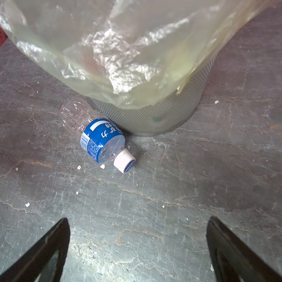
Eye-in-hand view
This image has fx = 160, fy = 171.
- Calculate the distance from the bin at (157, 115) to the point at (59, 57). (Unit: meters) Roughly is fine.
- 0.16 m.
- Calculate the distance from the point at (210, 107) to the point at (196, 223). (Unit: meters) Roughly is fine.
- 0.19 m.
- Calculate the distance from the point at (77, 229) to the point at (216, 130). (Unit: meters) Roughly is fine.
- 0.29 m.
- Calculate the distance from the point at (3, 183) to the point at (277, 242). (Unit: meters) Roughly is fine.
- 0.48 m.
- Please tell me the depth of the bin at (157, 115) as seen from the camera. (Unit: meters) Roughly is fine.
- 0.23 m.
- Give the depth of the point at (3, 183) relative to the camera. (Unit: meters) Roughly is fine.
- 0.32 m.
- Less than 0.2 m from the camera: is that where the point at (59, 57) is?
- Yep.
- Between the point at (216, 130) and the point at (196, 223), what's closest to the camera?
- The point at (196, 223).
